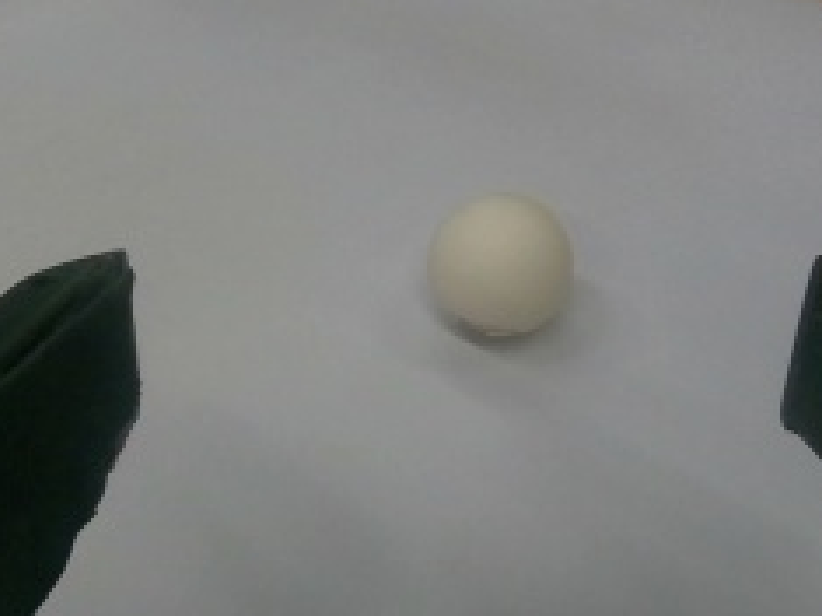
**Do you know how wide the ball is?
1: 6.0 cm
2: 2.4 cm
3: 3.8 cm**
3

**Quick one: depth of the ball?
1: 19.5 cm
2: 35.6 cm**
1

